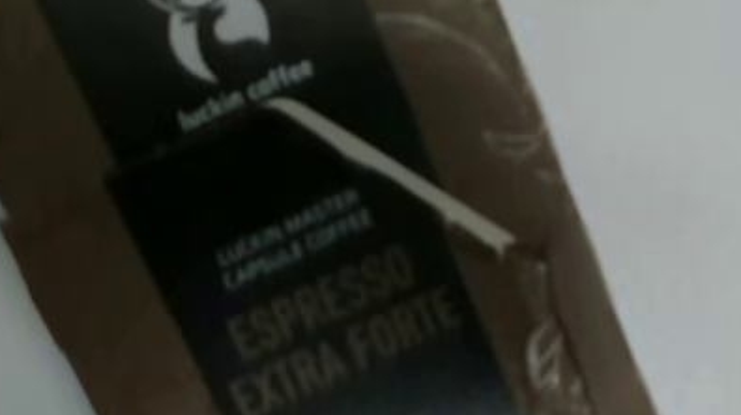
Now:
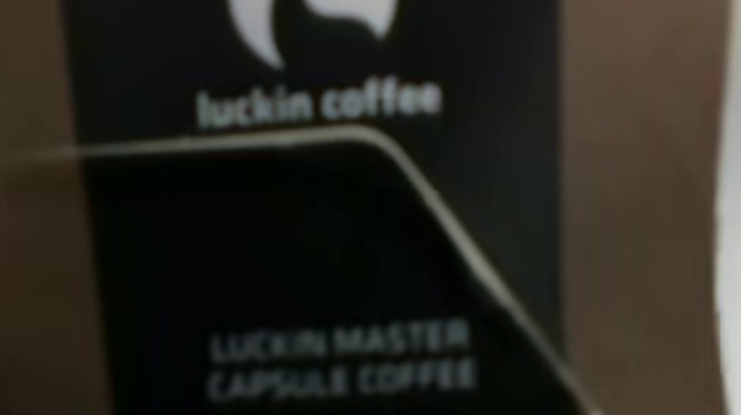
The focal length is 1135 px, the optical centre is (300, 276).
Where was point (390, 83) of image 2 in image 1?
[281, 68]
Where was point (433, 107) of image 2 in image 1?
[309, 72]
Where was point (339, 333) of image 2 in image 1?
[287, 221]
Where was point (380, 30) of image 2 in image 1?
[265, 40]
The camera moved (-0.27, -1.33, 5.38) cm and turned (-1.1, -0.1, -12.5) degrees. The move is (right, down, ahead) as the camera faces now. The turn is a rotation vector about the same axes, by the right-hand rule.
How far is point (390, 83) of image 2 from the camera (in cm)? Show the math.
Same point in image 1: (281, 68)
Lens distortion: small
With the camera's turn undone = (281, 68) rotated by (1.1, 0.1, 12.5) degrees = (331, 47)
Shift in x = 331 − 390 = -59 px
Pixels from centre = 331 − 300 = 31 px
Depth = (focal length × move right − pixels from centre × move ahead) / shift = (1135 × (-0.27) − 31 × 5.38) / (-59) = (-306.45 − 166.78) / (-59) = -473.23 / (-59) = 8.0 cm
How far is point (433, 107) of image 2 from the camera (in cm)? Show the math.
Same point in image 1: (309, 72)
Lens distortion: small
With the camera's turn undone = (309, 72) rotated by (1.1, 0.1, 12.5) degrees = (357, 57)
Shift in x = 357 − 433 = -76 px
Pixels from centre = 357 − 300 = 57 px
Depth = (focal length × move right − pixels from centre × move ahead) / shift = (1135 × (-0.27) − 57 × 5.38) / (-76) = (-306.45 − 306.66) / (-76) = -613.11 / (-76) = 8.1 cm
